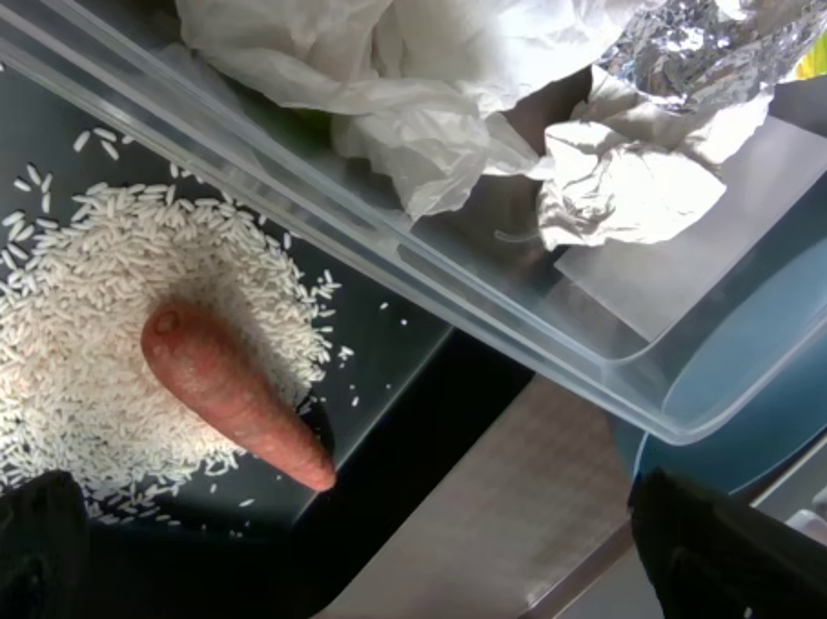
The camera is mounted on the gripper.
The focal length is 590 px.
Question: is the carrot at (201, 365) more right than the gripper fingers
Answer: no

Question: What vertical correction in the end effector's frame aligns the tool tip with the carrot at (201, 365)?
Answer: 2.8 centimeters down.

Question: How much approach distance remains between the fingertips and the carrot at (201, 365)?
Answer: 8.2 centimeters forward.

